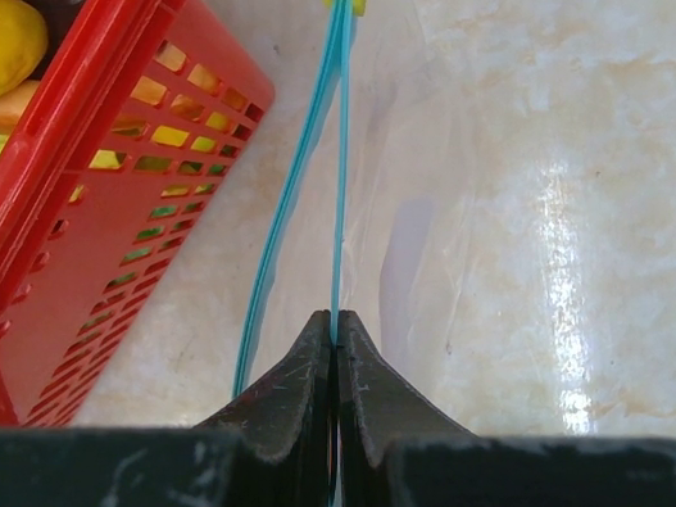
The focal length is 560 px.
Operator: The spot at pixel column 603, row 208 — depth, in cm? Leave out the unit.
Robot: 35.1
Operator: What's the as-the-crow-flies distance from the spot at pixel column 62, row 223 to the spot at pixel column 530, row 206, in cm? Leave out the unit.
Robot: 27.6
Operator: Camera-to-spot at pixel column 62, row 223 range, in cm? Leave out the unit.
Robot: 20.4
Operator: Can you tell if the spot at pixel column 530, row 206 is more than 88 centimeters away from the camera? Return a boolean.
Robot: False
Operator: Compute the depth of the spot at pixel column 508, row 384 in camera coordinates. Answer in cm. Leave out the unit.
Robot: 37.6
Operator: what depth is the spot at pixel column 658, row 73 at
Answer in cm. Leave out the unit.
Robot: 33.5
